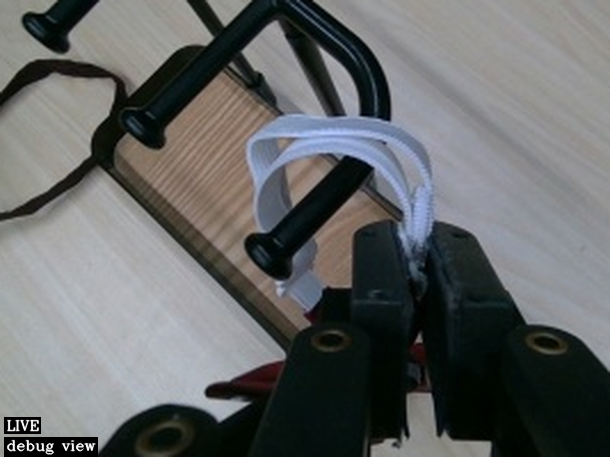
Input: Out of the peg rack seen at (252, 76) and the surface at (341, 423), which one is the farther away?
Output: The peg rack seen at (252, 76)
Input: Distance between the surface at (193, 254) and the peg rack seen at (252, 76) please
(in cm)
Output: 11.5 cm
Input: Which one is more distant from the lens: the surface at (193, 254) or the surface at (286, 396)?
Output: The surface at (193, 254)
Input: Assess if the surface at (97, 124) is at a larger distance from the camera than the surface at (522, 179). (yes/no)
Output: Yes
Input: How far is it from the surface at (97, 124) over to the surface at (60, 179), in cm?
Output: 4.4 cm
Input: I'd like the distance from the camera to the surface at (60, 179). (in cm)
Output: 35.4 cm
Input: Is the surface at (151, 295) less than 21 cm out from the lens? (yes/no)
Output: No
